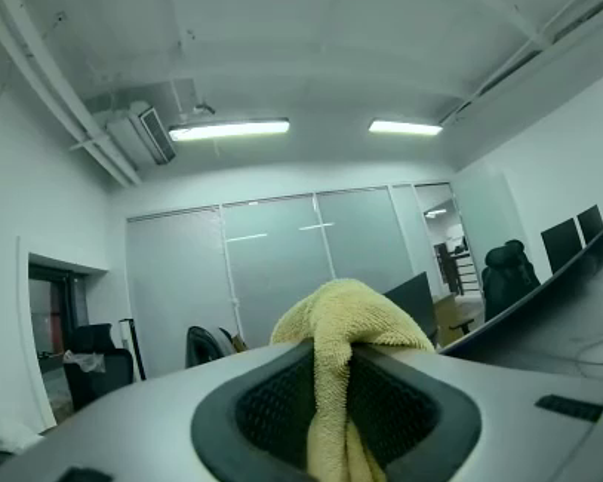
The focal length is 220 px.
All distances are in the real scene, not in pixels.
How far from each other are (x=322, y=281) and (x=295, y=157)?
1645 millimetres

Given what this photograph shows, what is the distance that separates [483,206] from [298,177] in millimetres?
3008

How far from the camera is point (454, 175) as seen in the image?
3425mm

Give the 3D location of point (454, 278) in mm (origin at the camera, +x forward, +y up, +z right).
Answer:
(3012, -605, 2360)

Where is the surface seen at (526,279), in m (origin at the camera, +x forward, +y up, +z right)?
(1.121, -0.295, 1.563)

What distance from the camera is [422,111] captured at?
3.15m

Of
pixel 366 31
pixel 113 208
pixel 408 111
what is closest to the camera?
pixel 366 31

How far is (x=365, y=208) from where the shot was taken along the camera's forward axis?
294.6 centimetres

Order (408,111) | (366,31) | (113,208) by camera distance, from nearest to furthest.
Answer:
(366,31), (113,208), (408,111)

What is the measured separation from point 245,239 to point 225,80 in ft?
6.11

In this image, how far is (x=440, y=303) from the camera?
2.43 metres

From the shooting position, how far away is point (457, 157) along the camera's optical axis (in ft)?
10.96

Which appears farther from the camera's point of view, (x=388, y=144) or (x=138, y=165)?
(x=388, y=144)

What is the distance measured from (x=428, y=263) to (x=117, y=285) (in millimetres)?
3986

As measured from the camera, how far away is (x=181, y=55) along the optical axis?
5.440 feet

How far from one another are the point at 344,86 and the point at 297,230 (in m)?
2.01

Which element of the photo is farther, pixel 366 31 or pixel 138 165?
pixel 138 165

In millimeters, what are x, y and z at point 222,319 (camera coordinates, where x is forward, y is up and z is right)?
(2319, -849, -853)

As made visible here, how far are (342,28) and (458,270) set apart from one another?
364.2 cm

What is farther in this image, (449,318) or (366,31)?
(449,318)

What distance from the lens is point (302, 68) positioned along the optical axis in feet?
6.58

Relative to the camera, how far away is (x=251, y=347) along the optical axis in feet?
7.59

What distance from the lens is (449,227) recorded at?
3.22m
